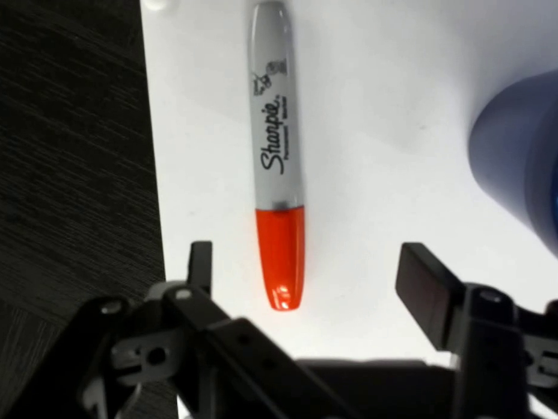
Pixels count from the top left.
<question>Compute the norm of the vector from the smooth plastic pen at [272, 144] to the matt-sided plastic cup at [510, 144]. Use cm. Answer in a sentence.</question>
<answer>A string stretched from the smooth plastic pen at [272, 144] to the matt-sided plastic cup at [510, 144] would measure 9.1 centimeters.</answer>
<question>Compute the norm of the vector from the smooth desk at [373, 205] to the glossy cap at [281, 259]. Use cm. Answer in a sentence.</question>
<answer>A string stretched from the smooth desk at [373, 205] to the glossy cap at [281, 259] would measure 5.0 centimeters.</answer>
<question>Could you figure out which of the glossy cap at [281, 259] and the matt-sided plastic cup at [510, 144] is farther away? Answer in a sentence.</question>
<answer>Of the glossy cap at [281, 259] and the matt-sided plastic cup at [510, 144], the one sitting further away is the glossy cap.</answer>
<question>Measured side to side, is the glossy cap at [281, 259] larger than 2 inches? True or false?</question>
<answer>False.</answer>
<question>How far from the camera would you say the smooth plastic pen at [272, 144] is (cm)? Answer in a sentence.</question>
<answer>Relative to the camera, the smooth plastic pen at [272, 144] sits at a depth of 20.1 centimeters.</answer>
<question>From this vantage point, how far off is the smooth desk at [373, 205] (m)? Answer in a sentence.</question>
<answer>In camera coordinates, the smooth desk at [373, 205] has a depth of 0.207 meters.</answer>
